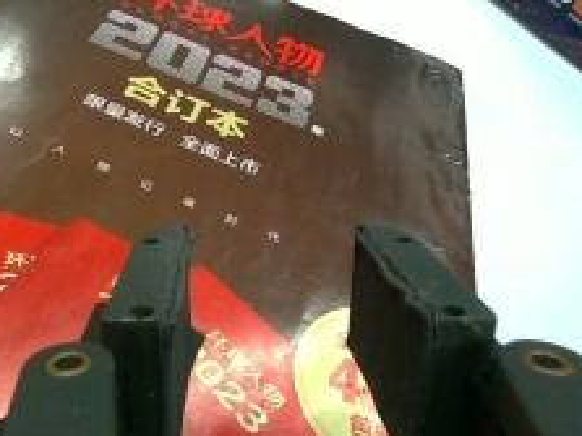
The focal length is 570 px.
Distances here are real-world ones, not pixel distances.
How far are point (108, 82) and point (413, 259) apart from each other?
4.85 inches

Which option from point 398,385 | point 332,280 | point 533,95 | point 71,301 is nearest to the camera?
point 398,385

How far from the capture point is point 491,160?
0.747 feet

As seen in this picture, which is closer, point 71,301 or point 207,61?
point 71,301

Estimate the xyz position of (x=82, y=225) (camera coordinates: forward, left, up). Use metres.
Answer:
(0.138, 0.053, -0.002)

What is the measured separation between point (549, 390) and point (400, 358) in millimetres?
21

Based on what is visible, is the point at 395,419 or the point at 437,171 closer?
the point at 395,419

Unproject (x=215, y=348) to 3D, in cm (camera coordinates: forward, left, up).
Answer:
(13.2, 1.8, -3.1)

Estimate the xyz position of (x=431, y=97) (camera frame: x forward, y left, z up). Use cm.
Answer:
(23.7, -5.6, 4.8)

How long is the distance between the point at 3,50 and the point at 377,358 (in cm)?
14.5

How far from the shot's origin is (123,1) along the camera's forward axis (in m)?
0.201

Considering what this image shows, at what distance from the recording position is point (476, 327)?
7.3cm

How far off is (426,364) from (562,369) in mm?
15

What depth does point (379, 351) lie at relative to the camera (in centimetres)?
8.9

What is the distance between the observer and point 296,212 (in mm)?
170

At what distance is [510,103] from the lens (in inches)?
10.29

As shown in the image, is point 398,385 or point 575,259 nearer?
point 398,385

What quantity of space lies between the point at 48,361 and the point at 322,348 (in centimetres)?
8.8

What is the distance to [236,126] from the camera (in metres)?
0.182

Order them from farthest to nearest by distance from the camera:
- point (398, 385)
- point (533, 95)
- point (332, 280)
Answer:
point (533, 95) > point (332, 280) > point (398, 385)

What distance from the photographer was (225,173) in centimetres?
16.8

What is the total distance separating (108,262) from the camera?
0.444 ft

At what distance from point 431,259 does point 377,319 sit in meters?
0.012
